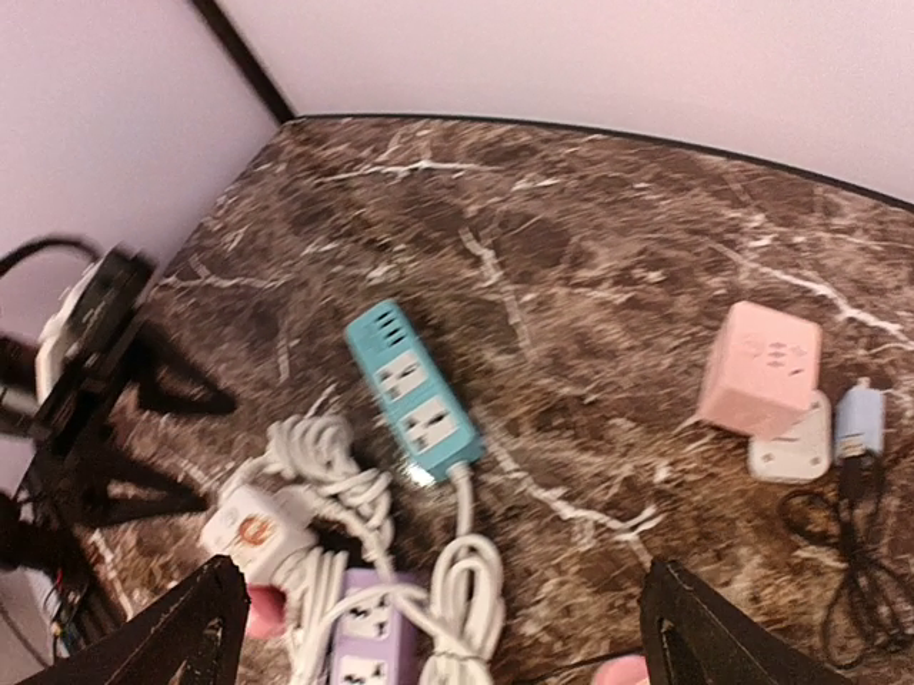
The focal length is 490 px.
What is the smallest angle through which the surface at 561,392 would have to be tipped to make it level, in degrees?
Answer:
0
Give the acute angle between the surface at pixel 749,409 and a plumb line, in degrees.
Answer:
1
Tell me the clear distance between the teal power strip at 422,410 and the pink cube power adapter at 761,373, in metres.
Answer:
0.15
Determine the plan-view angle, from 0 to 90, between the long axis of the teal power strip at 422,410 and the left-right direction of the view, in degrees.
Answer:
61
